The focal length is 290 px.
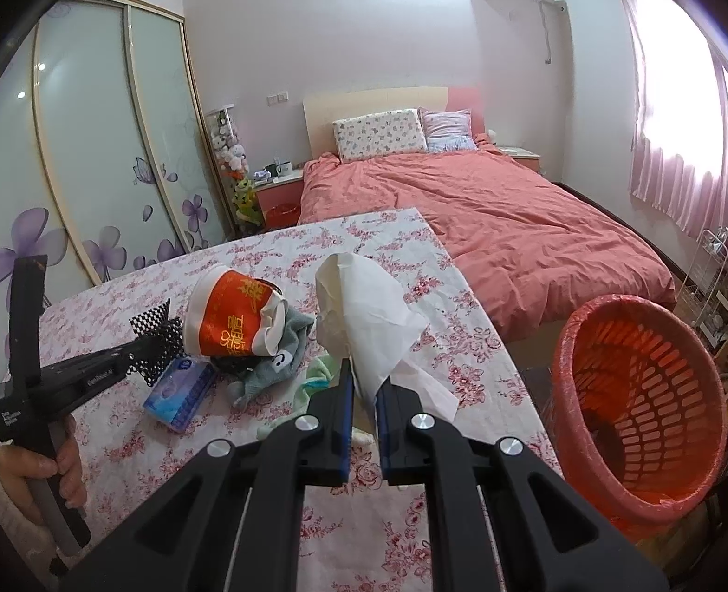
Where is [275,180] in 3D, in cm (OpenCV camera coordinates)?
(-67.3, -88.0, 198.1)

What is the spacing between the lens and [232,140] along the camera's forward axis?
1844 millimetres

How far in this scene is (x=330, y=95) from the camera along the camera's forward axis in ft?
6.185

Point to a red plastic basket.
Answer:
(644, 404)

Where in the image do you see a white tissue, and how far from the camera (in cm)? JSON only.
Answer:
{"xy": [366, 312], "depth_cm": 12.3}

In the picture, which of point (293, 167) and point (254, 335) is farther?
point (293, 167)

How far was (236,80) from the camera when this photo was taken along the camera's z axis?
5.488 ft

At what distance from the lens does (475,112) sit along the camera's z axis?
194.7cm

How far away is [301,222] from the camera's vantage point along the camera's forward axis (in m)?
1.306

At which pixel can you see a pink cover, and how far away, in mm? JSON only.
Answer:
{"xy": [482, 213], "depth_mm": 1036}

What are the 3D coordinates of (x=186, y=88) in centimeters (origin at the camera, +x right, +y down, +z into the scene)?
(-144.2, -169.2, 151.8)

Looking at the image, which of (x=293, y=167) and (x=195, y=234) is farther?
(x=293, y=167)

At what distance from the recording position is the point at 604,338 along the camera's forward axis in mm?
277

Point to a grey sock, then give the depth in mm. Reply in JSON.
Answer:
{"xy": [278, 363], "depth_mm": 226}

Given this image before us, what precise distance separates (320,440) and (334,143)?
233.5 centimetres

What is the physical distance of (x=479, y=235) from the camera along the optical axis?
888mm

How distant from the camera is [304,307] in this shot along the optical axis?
30.8cm

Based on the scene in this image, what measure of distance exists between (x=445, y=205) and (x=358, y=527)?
118.8 cm

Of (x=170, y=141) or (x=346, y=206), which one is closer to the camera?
(x=346, y=206)

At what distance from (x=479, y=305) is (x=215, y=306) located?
251mm

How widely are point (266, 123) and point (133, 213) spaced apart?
1364 millimetres
